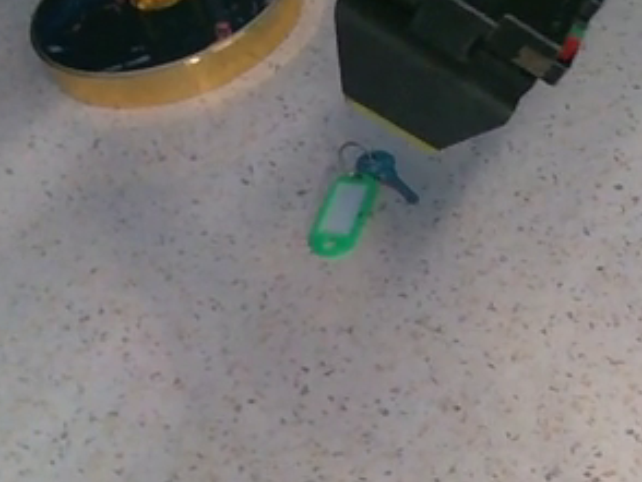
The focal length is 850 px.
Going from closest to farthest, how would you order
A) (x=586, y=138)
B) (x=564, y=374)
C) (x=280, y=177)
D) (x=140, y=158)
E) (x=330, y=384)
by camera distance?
(x=564, y=374) < (x=330, y=384) < (x=586, y=138) < (x=280, y=177) < (x=140, y=158)

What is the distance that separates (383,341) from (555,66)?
0.144m

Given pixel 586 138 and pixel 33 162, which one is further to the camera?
pixel 33 162

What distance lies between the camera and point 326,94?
0.452 m

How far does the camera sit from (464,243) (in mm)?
360

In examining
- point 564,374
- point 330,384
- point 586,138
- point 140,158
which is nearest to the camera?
point 564,374

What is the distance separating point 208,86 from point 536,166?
0.188m

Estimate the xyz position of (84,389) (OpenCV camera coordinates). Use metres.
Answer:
(-0.096, 0.061, 0.359)

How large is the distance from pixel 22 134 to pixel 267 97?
0.137 metres

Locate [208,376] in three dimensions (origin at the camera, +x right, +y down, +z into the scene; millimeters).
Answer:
(-45, 55, 347)

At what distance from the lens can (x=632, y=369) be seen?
0.976ft

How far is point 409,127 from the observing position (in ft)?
0.905

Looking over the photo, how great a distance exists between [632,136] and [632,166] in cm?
2.0

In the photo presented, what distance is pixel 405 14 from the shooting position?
0.809 ft

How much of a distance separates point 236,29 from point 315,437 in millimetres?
247

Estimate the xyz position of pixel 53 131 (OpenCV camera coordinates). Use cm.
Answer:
(-14.1, -5.7, 48.8)

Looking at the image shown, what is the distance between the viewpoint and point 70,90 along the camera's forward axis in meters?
0.499

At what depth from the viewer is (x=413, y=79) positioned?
25.6 centimetres

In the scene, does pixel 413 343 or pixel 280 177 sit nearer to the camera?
pixel 413 343

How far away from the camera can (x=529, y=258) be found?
0.345 m

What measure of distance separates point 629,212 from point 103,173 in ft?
0.852

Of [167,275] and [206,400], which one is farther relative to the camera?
[167,275]

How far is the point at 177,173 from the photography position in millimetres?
438
